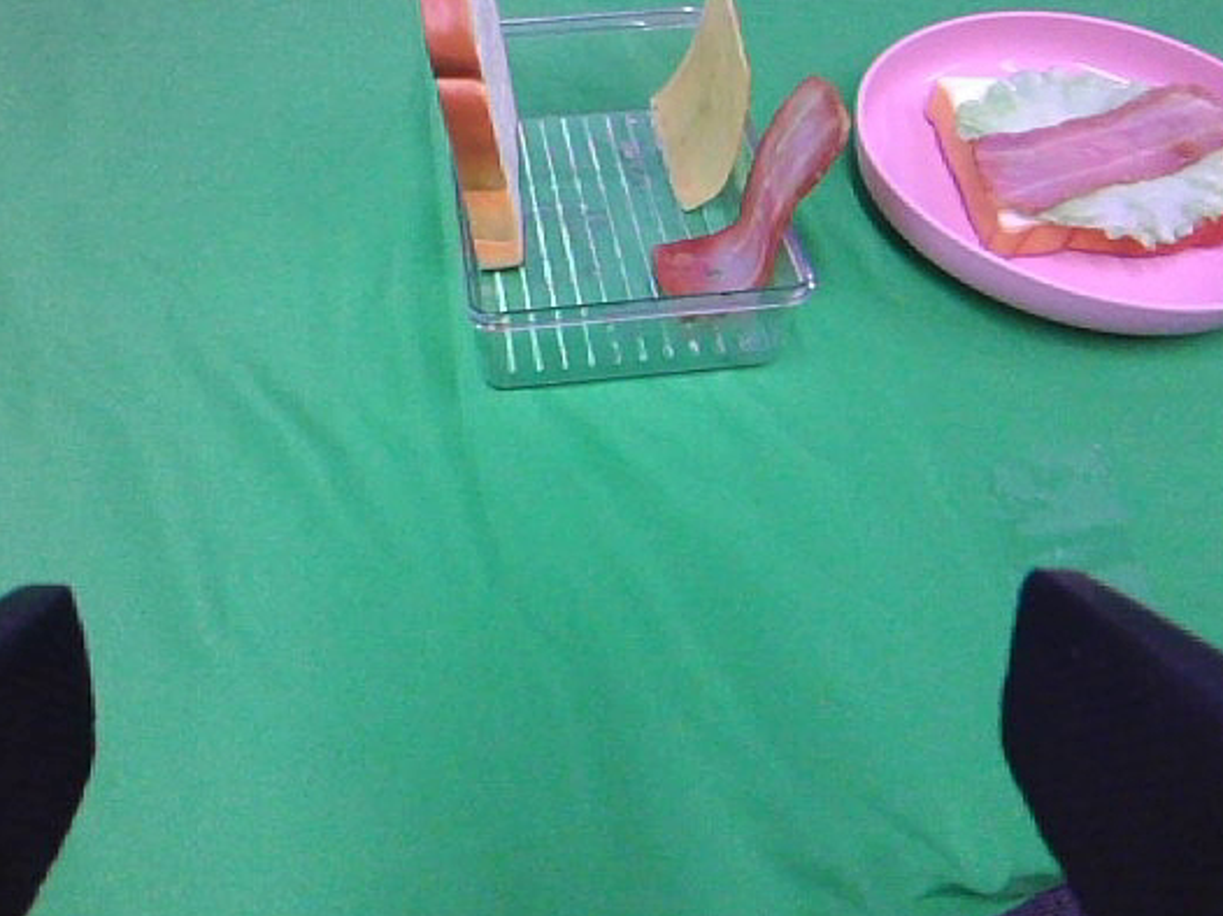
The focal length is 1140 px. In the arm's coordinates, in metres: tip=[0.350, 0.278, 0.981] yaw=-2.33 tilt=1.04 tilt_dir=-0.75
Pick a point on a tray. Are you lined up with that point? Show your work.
Tray: at (580, 312)
Where the gripper would land if lowered straight down: below the picture
Error right in the picture ≈ 0.017 m
Error up in the picture ≈ 0.234 m
Picture right, in the arm's axes = (cos(yaw), sin(yaw)) = (cos(-2.33), sin(-2.33)) = (-0.688, -0.725)
Picture up, in the arm's axes = (-sin(yaw), cos(yaw)) = (0.725, -0.688)
Move = error right × picture right + error up × picture up = 0.017 × (-0.688, -0.725) + 0.234 × (0.725, -0.688) = (0.158, -0.173) m
Target = tip + move = (0.350, 0.278) + (0.158, -0.173) = (0.508, 0.105) m
Distance to move = √(0.158² + (-0.173)²) = 0.234 m
Lined up (within 0.02 m)? 0.234 ≥ 0.02, so no
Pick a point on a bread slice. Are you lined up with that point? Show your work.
Bread slice: at (1012, 233)
Where the gripper would land if lowered straight down: below the picture
Error right in the picture ≈ 0.205 m
Error up in the picture ≈ 0.300 m
Picture right, in the arm's axes = (cos(yaw), sin(yaw)) = (cos(-2.33), sin(-2.33)) = (-0.688, -0.725)
Picture up, in the arm's axes = (-sin(yaw), cos(yaw)) = (0.725, -0.688)
Move = error right × picture right + error up × picture up = 0.205 × (-0.688, -0.725) + 0.300 × (0.725, -0.688) = (0.076, -0.355) m
Target = tip + move = (0.350, 0.278) + (0.076, -0.355) = (0.426, -0.077) m
Distance to move = √(0.076² + (-0.355)²) = 0.363 m
Lined up (within 0.02 m)? 0.363 ≥ 0.02, so no
